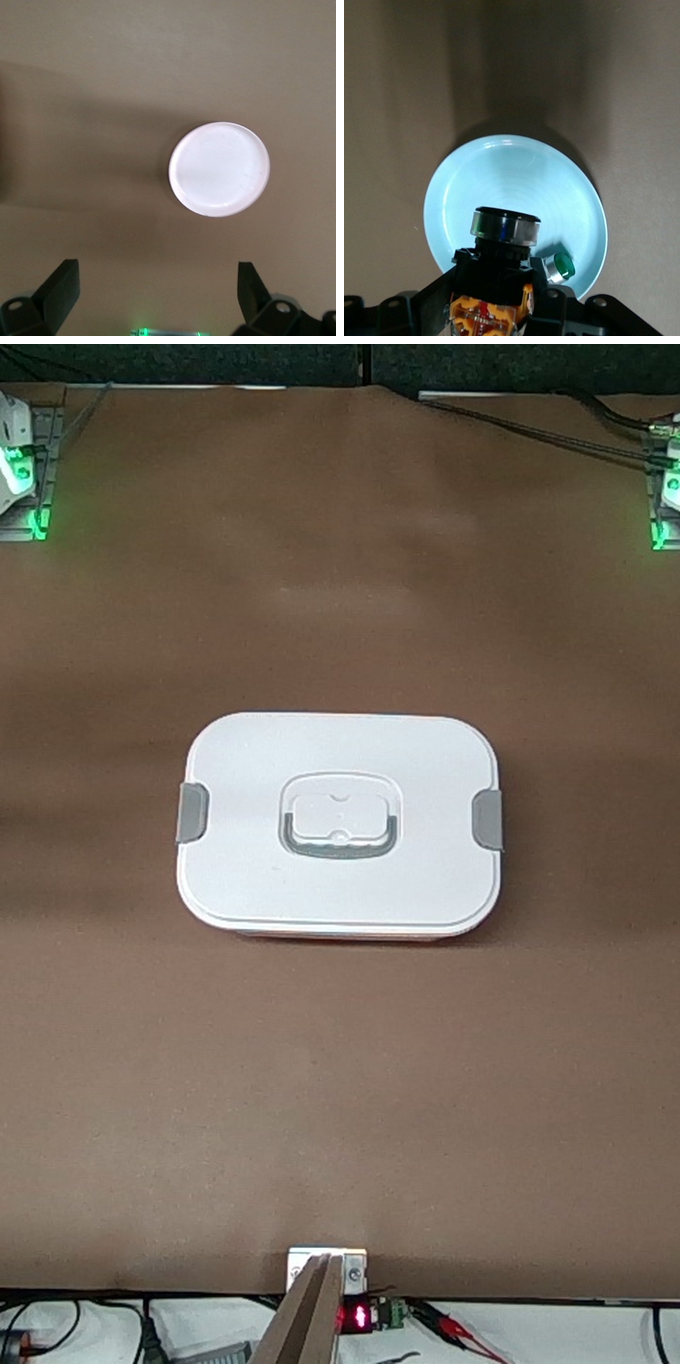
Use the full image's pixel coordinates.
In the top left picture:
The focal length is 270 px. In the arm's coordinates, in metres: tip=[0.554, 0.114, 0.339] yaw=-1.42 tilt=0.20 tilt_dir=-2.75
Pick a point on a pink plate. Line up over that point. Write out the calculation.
Pink plate: pixel (220, 169)
Going straight down, the gripper lands at: (161, 143)
Offset right in the picture: about 0.109 m
Offset up in the picture: about -0.052 m
Picture right, in the arm's axes = (cos(yaw), sin(yaw)) = (cos(-1.42), sin(-1.42)) = (0.150, -0.989)
Picture up, in the arm's axes = (-sin(yaw), cos(yaw)) = (0.989, 0.150)
Move = offset right * picture right + offset up * picture up = 0.109 * (0.150, -0.989) + (-0.052) * (0.989, 0.150) = (-0.035, -0.116) m
New position = tip + move = (0.554, 0.114) + (-0.035, -0.116) = (0.519, -0.002) m
Length of the move = sqrt((-0.035)^2 + (-0.116)^2) = 0.121 m
Already lined up (within 0.02 m)? 0.121 >= 0.02, so no
